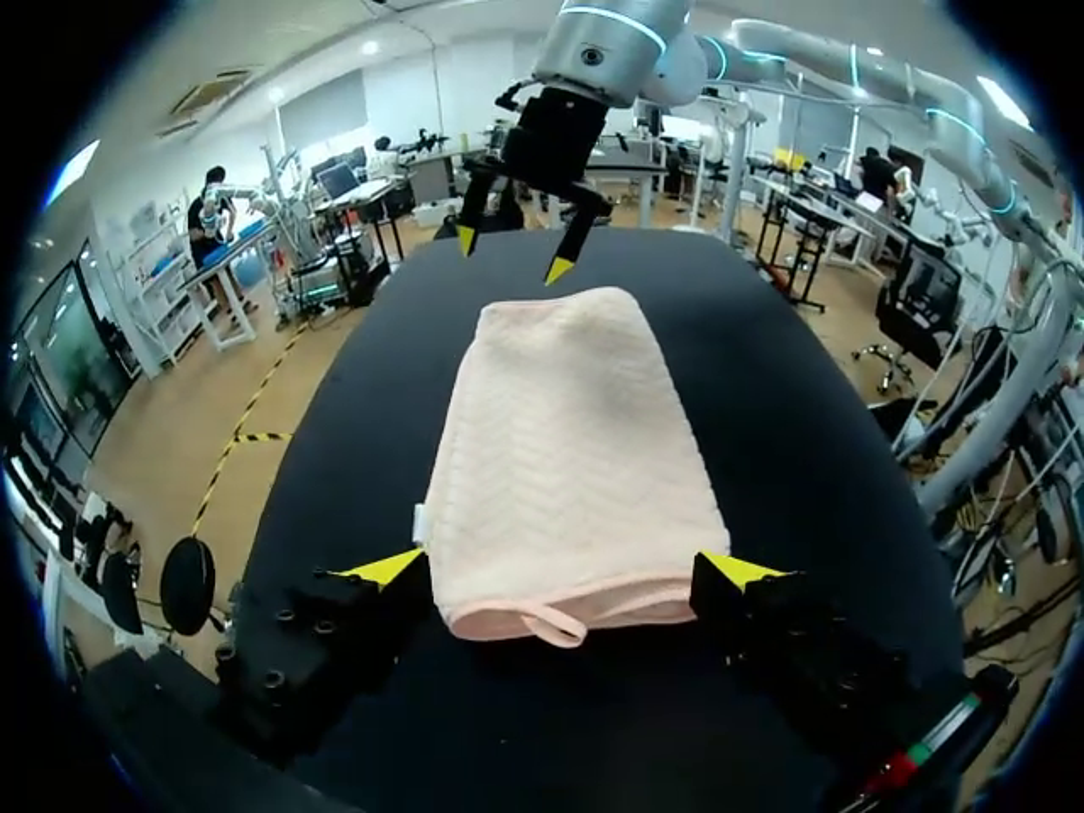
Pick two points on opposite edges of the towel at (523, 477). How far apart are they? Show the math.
Real size ≈ 21.6 cm
Edge pixels: (425, 500), (695, 438)
Size in pixels = √((695 − 425)² + (500 − 438)²) = 277 px
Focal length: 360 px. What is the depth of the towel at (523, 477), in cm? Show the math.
Distance = focal length × real size / size in pixels = 360 × 21.6 / 277 = 28.1 cm
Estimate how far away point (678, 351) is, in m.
0.38
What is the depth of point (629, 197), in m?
2.99
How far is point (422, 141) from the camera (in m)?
2.54
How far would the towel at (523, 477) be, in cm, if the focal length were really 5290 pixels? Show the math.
Distance = focal length × real size / size in pixels = 5290 × 21.6 / 277 = 412.5 cm
